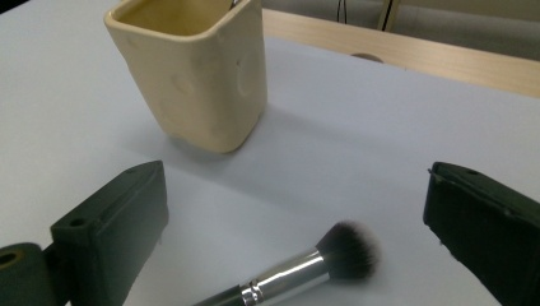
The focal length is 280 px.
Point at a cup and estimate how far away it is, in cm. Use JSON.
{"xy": [194, 70], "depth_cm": 16.3}
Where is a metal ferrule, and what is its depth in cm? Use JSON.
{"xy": [280, 281], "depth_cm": 15.9}
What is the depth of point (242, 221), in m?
0.20
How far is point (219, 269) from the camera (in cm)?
17.9
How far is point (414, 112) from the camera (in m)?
0.25
